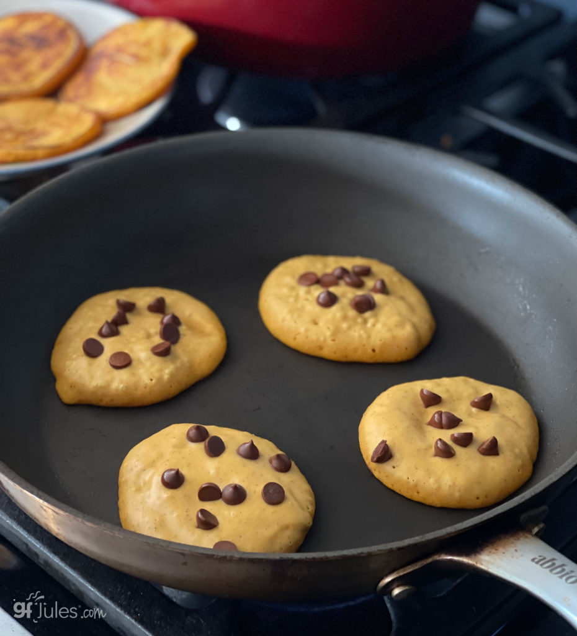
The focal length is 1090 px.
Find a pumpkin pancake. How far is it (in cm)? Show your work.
Position in the image: (129, 66)
Edges: (63, 100), (188, 28)
Apparent size = √((188 − 63)² + (100 − 28)²) = 144 px
True size ≈ 8.5 cm
Distance from the camera = focal length × true size / apparent size = 1090 × 8.5 / 144 = 64.3 cm
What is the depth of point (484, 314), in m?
0.566
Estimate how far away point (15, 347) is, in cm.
52.4
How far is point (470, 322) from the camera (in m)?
0.566
